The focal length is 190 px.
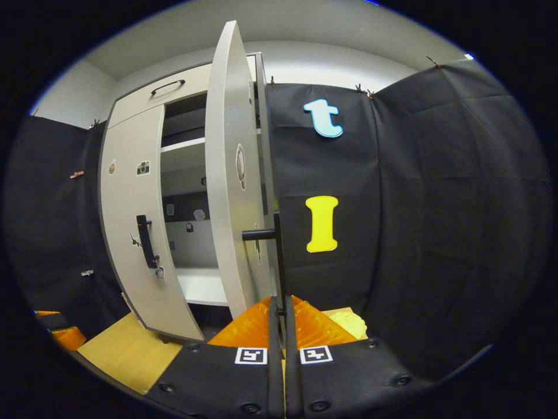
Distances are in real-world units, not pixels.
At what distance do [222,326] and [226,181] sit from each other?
585 millimetres

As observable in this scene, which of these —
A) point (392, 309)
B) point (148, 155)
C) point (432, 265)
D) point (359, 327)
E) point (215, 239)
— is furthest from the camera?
point (392, 309)

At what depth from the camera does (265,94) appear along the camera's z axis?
347 millimetres

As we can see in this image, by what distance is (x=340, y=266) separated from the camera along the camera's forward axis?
86.3 cm

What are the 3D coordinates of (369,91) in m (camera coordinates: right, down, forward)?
(0.580, -0.861, 0.850)

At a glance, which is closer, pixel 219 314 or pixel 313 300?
pixel 219 314

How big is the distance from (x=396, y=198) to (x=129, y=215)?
1034mm

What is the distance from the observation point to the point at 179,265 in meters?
0.614

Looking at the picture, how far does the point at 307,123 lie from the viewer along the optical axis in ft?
2.711

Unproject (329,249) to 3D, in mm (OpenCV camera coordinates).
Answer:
(245, 216, 849)

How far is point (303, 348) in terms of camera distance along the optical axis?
0.061m

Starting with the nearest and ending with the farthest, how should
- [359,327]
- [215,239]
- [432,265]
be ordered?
[215,239] → [359,327] → [432,265]

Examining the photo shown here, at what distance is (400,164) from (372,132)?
0.884ft

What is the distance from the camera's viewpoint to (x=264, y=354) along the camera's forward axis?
0.191 ft

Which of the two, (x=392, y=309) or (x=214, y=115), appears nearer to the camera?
(x=214, y=115)

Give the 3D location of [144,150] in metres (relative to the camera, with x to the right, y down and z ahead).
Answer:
(-0.324, -0.165, 0.342)

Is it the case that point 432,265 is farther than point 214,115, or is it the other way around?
point 432,265

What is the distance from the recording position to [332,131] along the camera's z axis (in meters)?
0.834

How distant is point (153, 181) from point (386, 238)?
3.237 ft

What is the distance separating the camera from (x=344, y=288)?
87.4 centimetres

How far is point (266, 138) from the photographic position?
0.341 m

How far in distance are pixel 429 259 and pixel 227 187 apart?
2.857ft

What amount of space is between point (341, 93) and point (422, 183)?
711mm
